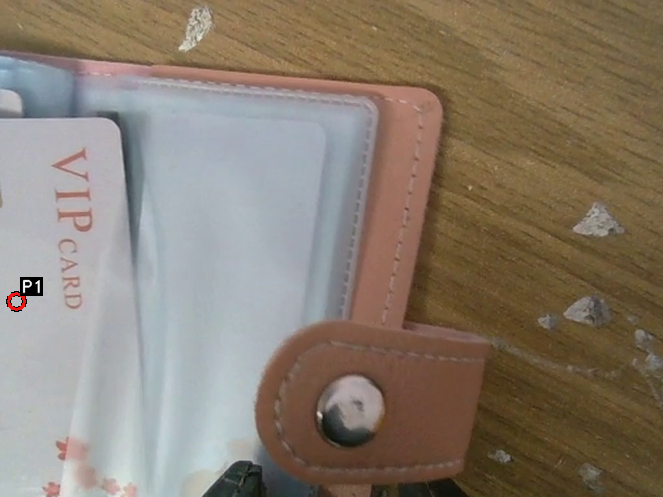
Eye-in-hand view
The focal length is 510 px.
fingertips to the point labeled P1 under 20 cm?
yep
